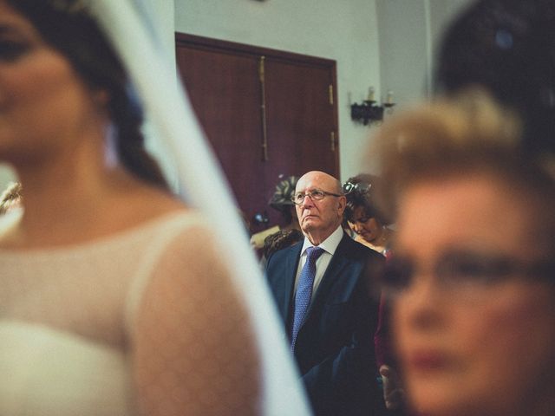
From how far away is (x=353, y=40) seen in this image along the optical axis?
7.15 m

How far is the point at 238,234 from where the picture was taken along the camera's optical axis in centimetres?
80

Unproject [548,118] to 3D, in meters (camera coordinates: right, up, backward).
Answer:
(0.26, 0.09, -0.53)

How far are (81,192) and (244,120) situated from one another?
5600 millimetres

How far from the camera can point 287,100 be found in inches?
265

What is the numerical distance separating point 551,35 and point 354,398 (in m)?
1.88

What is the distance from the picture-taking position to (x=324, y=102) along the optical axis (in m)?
7.02

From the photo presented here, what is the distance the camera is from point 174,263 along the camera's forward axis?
2.39ft

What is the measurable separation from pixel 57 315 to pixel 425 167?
51cm

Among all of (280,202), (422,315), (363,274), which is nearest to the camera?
(422,315)

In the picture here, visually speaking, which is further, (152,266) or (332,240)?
(332,240)

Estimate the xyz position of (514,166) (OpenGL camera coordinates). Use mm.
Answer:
(221, 38, -521)

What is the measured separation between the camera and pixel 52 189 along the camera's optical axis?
0.81 m

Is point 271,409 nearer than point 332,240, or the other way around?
point 271,409

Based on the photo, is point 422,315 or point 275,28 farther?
point 275,28

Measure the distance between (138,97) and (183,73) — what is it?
512cm

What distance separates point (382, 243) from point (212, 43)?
3687 mm

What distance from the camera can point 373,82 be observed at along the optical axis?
731 cm

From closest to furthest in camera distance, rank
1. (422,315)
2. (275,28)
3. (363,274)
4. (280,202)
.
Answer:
(422,315) → (363,274) → (280,202) → (275,28)

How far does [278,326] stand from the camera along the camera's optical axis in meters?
0.81

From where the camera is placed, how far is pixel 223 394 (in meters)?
0.72

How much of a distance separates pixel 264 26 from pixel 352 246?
14.6ft

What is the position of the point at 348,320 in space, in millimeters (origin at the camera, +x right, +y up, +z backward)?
(279, -444, -2211)
